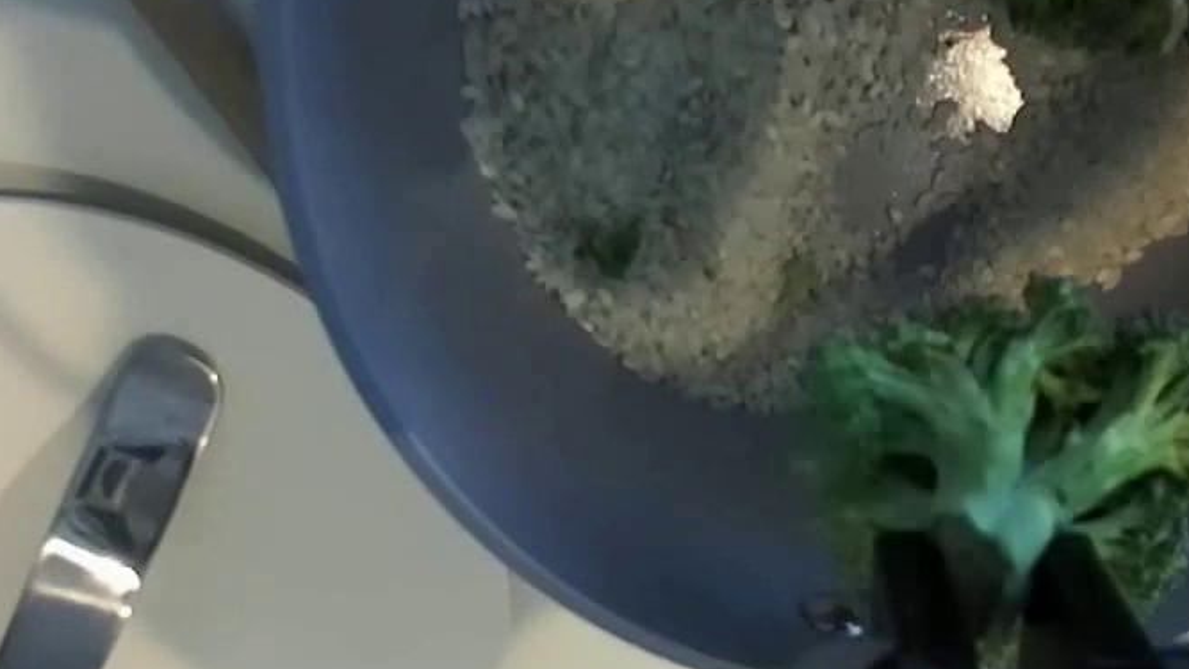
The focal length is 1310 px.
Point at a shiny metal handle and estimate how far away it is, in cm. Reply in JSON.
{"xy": [70, 619], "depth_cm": 29.5}
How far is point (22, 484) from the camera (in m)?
0.296
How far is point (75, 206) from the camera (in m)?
0.273
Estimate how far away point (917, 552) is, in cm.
15.9
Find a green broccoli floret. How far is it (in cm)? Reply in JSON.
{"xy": [1016, 437], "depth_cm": 17.1}
